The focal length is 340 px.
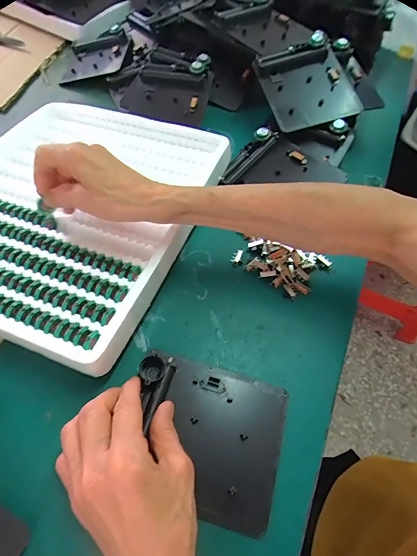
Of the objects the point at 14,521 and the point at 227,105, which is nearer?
the point at 14,521

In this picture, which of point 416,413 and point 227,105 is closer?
point 227,105

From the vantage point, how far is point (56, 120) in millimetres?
480

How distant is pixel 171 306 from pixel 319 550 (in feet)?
0.919

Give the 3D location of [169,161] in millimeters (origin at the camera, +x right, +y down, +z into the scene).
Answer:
(-50, -147, 430)

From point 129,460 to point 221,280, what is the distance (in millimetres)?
202

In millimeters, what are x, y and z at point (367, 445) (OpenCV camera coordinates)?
(465, 489, 997)

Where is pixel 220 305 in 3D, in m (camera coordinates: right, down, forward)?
(0.013, 0.028, 0.352)

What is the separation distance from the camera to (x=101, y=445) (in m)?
0.228

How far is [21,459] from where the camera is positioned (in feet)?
0.851

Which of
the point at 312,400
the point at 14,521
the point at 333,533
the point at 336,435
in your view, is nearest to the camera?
the point at 14,521

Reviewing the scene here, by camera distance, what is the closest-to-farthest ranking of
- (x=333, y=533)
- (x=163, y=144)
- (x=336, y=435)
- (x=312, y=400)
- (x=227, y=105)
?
(x=312, y=400), (x=333, y=533), (x=163, y=144), (x=227, y=105), (x=336, y=435)

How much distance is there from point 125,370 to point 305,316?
182 millimetres

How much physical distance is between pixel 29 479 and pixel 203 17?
2.139 feet

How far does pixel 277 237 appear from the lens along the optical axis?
317 millimetres

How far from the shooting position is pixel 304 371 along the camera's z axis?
0.315 m

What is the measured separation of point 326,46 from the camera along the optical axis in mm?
480

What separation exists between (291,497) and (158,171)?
363 mm

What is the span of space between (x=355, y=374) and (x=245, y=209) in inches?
39.16

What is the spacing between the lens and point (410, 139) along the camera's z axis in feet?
2.593

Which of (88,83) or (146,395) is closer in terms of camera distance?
(146,395)

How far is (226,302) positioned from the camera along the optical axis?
0.353 m

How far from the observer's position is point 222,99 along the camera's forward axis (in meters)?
0.561
